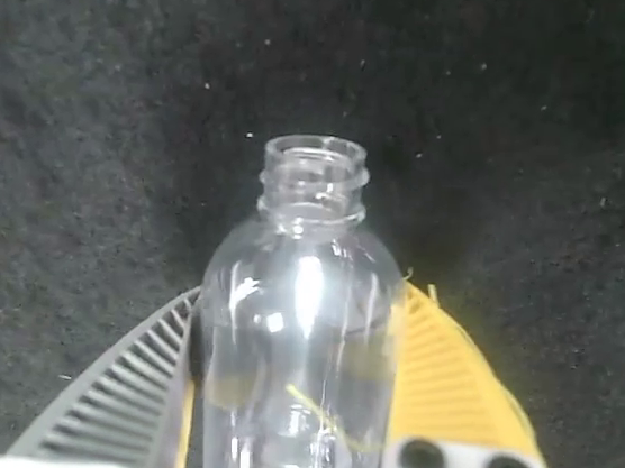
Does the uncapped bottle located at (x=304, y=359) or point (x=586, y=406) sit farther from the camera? Point (x=586, y=406)
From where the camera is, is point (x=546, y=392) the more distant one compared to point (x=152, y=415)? Yep
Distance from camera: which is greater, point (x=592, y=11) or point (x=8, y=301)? Point (x=8, y=301)
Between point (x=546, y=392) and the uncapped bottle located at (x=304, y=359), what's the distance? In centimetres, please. 7.7 centimetres
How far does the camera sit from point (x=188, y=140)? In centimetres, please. 11.1 centimetres
